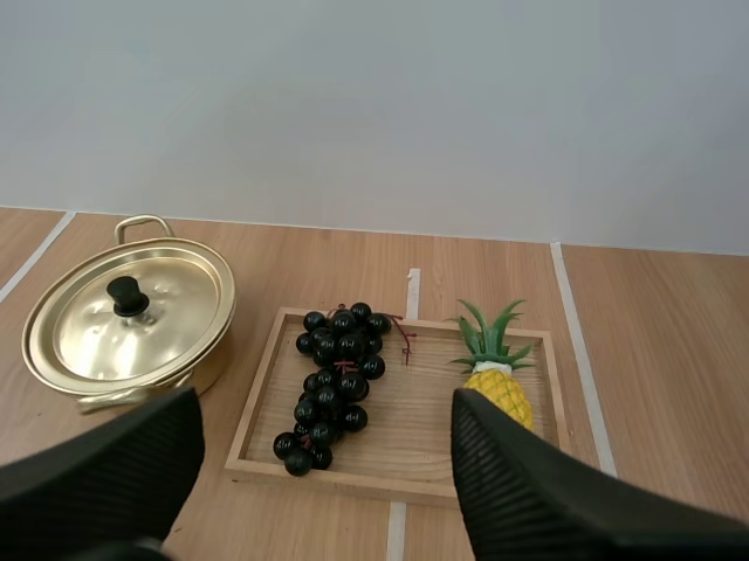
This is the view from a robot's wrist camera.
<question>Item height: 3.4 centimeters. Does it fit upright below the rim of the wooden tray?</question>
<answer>No.</answer>
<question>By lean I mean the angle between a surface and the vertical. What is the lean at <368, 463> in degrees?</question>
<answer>89</answer>
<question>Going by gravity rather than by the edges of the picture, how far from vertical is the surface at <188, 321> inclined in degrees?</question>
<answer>84</answer>
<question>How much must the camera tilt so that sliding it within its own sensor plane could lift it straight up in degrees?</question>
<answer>47</answer>
